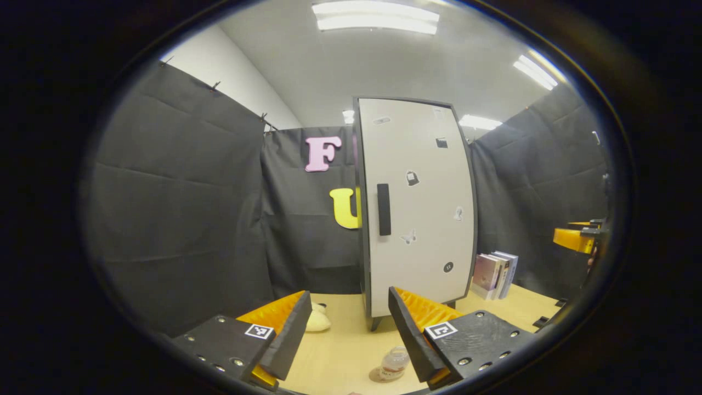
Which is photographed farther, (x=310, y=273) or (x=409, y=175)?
(x=310, y=273)

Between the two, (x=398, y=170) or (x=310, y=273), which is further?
(x=310, y=273)

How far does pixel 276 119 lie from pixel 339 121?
1.50 meters

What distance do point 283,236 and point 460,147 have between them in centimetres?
107.8

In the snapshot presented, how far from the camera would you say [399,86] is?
6.893 ft

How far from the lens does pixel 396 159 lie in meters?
0.50

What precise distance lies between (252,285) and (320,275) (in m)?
0.43

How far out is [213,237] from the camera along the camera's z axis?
0.66 metres

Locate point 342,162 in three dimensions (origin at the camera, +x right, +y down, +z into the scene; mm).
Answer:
(-49, -324, 1323)

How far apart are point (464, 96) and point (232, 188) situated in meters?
3.47

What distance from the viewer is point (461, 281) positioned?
0.45 meters

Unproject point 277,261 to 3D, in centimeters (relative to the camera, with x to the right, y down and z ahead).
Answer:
(-46.2, 45.7, 99.9)

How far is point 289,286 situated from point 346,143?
4.235ft

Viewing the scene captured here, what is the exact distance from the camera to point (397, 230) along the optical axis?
0.47m

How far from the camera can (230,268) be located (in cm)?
70.3

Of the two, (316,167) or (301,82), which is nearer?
(316,167)

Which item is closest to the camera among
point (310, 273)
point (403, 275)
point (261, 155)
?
point (403, 275)

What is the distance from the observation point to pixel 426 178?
1.625ft

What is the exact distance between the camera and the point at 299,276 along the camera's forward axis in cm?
97.7

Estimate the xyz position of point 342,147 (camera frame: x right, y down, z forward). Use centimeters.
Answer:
(-5.2, -47.1, 136.4)

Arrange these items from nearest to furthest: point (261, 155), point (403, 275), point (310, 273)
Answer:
point (403, 275)
point (310, 273)
point (261, 155)

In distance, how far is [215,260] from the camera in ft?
2.05

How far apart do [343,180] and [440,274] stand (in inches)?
37.90
